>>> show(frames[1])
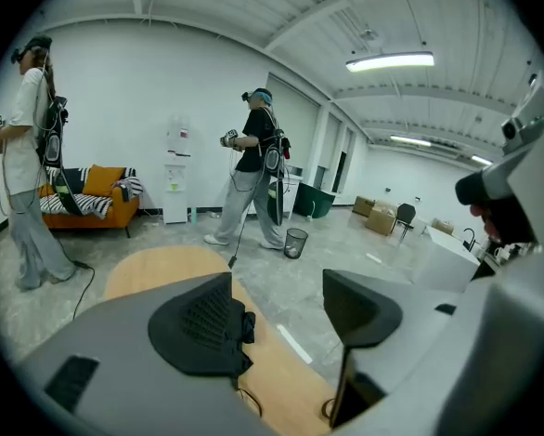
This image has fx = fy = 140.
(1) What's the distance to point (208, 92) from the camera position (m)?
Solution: That's 1.30 m.
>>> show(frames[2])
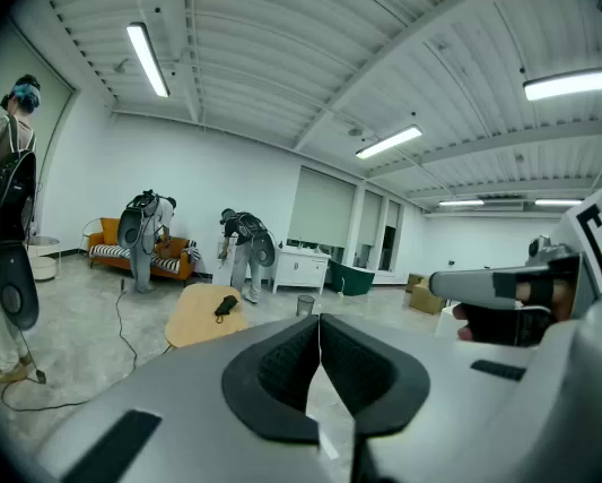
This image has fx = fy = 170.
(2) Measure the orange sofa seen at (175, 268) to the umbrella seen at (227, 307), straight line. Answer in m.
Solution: My estimate is 1.48 m.
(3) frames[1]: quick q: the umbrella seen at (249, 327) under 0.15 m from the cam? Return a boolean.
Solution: False
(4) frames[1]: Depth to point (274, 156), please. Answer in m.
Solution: Roughly 0.98 m from the viewpoint.
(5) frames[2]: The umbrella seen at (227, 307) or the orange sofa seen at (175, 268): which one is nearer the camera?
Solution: The umbrella is closest.
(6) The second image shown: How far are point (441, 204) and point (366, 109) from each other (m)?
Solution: About 3.32 m, straight-line.
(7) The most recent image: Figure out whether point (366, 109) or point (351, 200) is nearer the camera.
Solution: It's point (366, 109).
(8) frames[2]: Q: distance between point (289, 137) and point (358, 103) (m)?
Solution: approx 1.49 m
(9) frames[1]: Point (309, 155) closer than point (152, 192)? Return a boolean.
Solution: False
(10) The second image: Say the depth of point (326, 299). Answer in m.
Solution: The camera is 2.82 m from point (326, 299).
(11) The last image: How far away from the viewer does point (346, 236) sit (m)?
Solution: 3.86 m from the camera.
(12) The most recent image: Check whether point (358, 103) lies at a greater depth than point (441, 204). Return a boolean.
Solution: False
